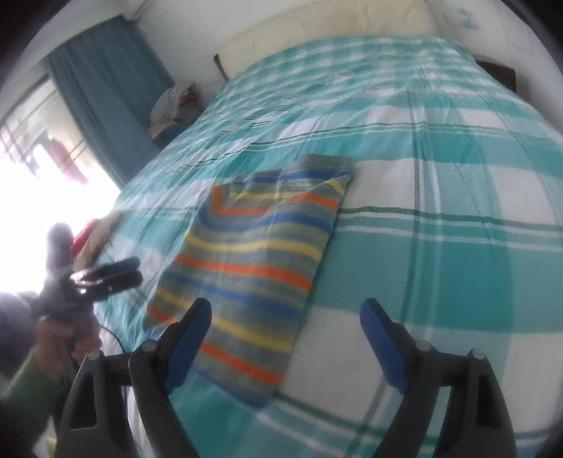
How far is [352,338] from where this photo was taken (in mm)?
117

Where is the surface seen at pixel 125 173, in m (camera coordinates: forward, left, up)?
(1.518, 1.455, 0.631)

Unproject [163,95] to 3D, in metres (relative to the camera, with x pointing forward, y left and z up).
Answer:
(1.564, 1.220, 1.484)

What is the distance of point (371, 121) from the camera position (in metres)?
0.253

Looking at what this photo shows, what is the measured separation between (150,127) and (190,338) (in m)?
2.350

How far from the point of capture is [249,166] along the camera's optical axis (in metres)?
0.332

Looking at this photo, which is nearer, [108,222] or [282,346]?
[282,346]

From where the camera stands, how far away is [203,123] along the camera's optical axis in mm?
1111

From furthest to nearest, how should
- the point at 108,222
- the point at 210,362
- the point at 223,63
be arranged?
the point at 223,63 > the point at 108,222 > the point at 210,362

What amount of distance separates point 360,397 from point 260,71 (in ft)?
5.142

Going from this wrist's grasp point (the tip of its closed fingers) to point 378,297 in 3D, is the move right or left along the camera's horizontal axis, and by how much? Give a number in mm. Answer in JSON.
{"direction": "right", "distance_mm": 58}

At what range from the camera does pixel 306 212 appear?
191 millimetres

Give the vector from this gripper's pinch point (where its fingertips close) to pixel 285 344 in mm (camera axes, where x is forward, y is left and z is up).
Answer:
(4, 0, -31)

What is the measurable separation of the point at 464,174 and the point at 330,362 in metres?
0.190

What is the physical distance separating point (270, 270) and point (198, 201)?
226 mm

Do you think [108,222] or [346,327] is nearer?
[346,327]

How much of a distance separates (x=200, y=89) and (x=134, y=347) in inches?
93.21

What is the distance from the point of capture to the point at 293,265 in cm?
16.8

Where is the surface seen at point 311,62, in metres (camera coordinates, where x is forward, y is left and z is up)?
(0.869, -0.147, 0.975)

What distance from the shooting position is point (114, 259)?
1.283 ft

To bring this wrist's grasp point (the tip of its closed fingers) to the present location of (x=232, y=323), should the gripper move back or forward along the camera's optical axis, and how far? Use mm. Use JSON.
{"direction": "forward", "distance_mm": 32}

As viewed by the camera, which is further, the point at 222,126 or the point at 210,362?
the point at 222,126

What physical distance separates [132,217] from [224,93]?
1.308 metres

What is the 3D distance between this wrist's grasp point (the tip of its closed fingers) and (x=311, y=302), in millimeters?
24

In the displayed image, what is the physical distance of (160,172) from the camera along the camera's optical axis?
687mm

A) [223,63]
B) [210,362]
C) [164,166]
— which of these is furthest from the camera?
[223,63]

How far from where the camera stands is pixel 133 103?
145.0 centimetres
